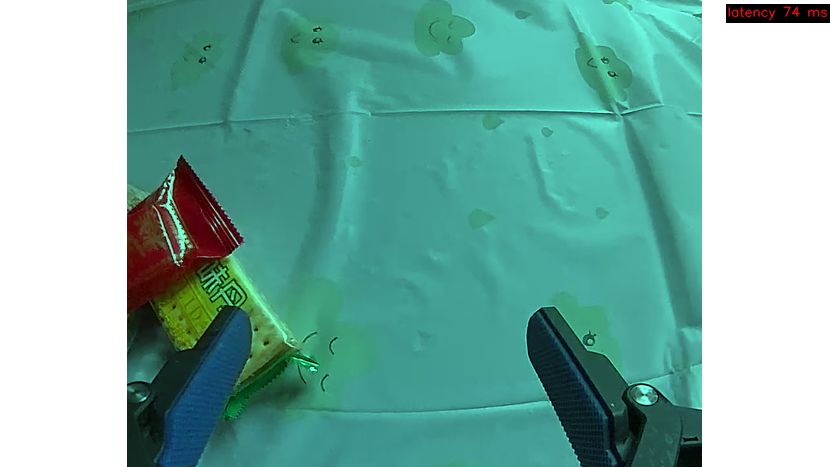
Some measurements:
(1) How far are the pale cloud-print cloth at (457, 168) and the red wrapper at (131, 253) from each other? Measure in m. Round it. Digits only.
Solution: 0.18
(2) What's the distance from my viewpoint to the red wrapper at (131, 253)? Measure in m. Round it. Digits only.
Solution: 0.16
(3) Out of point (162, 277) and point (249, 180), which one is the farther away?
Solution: point (249, 180)
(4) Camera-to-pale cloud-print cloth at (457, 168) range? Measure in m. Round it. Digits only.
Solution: 0.22
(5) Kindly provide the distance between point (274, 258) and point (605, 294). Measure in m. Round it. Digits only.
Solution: 0.17
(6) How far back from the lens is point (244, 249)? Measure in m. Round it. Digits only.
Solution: 0.20
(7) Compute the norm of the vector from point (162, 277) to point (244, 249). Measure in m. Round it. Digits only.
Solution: 0.05
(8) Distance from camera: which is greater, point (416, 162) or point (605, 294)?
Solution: point (416, 162)
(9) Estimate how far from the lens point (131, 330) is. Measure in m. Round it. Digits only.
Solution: 0.17
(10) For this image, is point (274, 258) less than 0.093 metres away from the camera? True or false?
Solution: False
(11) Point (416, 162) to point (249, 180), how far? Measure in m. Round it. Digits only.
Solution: 0.10
